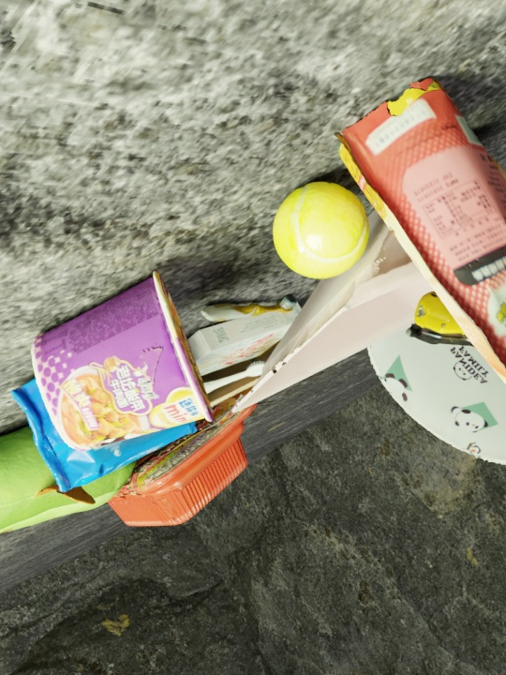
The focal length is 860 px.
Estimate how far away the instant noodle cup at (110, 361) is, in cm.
58.7
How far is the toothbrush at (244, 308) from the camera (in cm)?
81.6
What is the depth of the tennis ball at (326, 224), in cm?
58.4
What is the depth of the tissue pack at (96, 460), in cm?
70.8
